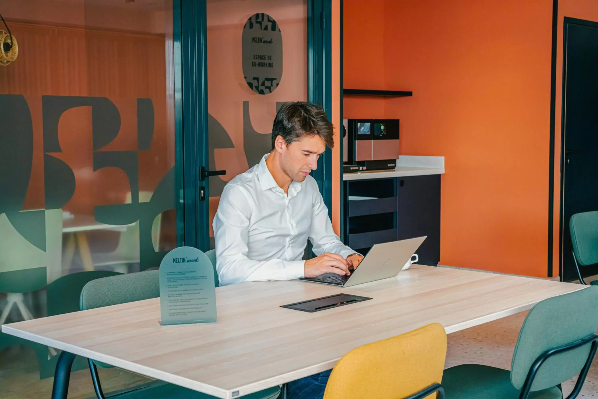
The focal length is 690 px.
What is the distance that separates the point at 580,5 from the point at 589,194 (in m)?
1.40

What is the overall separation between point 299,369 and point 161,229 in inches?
78.1

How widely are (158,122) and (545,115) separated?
298 cm

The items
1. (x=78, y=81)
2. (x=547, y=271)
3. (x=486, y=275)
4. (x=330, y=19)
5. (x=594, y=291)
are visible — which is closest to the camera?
(x=594, y=291)

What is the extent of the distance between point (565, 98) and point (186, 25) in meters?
2.99

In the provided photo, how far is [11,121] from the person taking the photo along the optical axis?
2.67 meters

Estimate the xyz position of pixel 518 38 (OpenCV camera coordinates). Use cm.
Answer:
(160, -117, 502)

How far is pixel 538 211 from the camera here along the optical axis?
4957 millimetres

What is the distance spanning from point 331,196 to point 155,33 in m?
1.36

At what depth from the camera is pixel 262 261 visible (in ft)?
7.23

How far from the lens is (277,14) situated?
143 inches

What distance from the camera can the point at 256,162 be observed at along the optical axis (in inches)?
140

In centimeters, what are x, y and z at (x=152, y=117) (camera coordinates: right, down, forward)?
(-66, -37, 310)

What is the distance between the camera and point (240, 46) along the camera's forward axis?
11.3 ft

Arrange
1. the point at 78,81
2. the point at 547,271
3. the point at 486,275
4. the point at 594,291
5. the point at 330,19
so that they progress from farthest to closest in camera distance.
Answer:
the point at 547,271 > the point at 330,19 > the point at 78,81 > the point at 486,275 > the point at 594,291

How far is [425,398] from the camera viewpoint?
4.63 feet

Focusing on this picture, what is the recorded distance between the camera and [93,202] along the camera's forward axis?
9.60ft

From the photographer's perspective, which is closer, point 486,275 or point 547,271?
point 486,275

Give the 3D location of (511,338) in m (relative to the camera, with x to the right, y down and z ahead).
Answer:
(1.18, 0.77, 3.82)

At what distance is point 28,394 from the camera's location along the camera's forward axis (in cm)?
275

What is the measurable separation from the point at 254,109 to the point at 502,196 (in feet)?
7.95

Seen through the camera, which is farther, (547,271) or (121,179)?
(547,271)

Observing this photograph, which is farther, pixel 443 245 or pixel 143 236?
pixel 443 245
